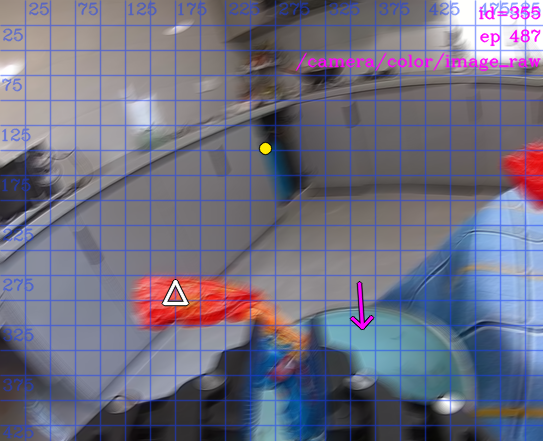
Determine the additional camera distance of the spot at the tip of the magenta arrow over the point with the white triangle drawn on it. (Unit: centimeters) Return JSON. {"estimate_cm": 13.9}
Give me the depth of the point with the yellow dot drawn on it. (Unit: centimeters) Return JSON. {"estimate_cm": 191.3}
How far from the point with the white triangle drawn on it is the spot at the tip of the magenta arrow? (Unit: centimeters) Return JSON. {"estimate_cm": 21.9}
